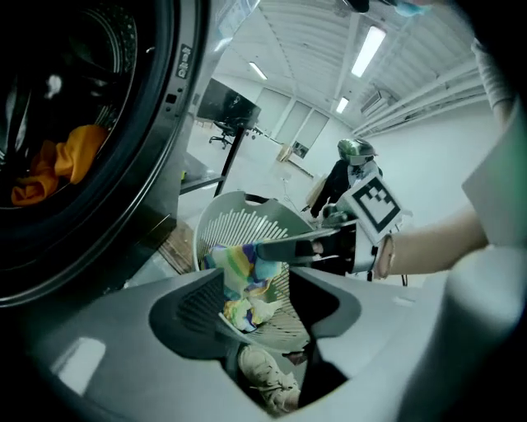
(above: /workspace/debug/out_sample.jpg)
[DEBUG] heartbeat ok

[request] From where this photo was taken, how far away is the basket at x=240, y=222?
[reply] Estimated at 39.3 centimeters.
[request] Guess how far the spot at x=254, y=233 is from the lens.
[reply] Roughly 41.8 centimeters.
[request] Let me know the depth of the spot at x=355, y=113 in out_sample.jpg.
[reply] The camera is 275.5 centimeters from the spot at x=355, y=113 in out_sample.jpg.
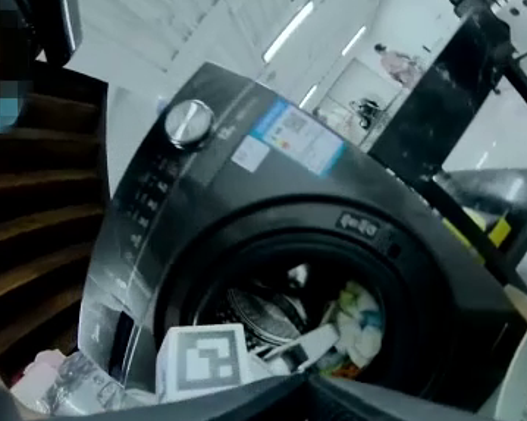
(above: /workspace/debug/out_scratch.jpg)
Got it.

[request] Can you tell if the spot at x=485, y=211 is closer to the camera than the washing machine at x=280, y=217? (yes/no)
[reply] No.
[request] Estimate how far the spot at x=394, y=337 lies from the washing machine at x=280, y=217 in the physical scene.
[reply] Straight line: 26.6 centimeters.
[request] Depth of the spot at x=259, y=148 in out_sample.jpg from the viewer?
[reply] The spot at x=259, y=148 in out_sample.jpg sits about 285.4 centimeters away.
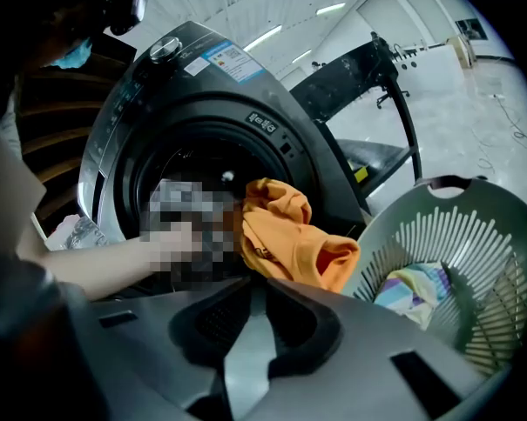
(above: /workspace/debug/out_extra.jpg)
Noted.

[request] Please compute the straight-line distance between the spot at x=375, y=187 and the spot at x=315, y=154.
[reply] That's roughly 46.6 centimeters.
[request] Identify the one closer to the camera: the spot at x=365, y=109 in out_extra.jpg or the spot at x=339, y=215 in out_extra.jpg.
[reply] The spot at x=339, y=215 in out_extra.jpg.
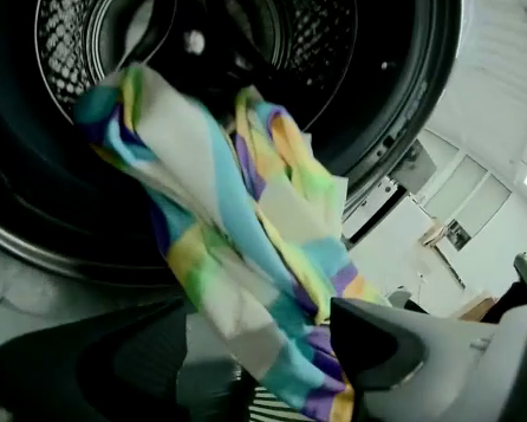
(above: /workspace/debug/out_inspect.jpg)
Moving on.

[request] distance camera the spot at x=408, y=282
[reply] About 157.6 centimeters from the camera.
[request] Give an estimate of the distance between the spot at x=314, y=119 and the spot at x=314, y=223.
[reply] It's about 17.3 centimeters.
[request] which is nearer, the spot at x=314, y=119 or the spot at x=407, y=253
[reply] The nearer one is the spot at x=314, y=119.
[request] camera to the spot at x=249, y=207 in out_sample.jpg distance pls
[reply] About 37.7 centimeters.
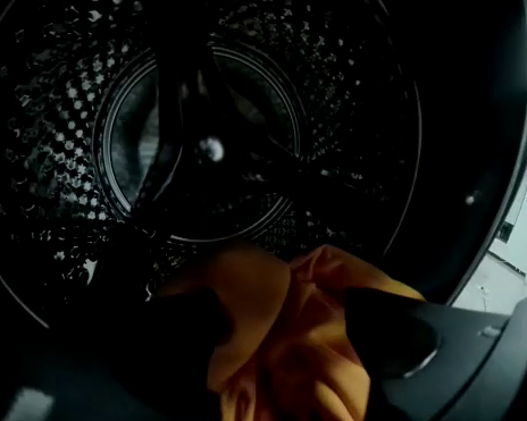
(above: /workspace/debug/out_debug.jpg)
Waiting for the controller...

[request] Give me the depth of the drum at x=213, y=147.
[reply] I'd say 41.0 centimeters.
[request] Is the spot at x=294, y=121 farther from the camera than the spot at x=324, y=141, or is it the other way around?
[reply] I'd go with the spot at x=294, y=121.
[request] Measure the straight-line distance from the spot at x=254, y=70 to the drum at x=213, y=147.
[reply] About 21.7 centimeters.
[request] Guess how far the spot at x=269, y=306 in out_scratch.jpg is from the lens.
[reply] Roughly 72.4 centimeters from the viewpoint.
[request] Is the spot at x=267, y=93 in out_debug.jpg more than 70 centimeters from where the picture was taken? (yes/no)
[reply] No.
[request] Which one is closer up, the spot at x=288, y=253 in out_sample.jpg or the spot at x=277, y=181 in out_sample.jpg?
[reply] Pretty sure it's the spot at x=288, y=253 in out_sample.jpg.
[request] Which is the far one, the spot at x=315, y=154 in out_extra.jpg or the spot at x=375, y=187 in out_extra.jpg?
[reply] I think the spot at x=375, y=187 in out_extra.jpg.
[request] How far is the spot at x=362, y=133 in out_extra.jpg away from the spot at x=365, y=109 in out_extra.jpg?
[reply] roughly 46.7 centimeters
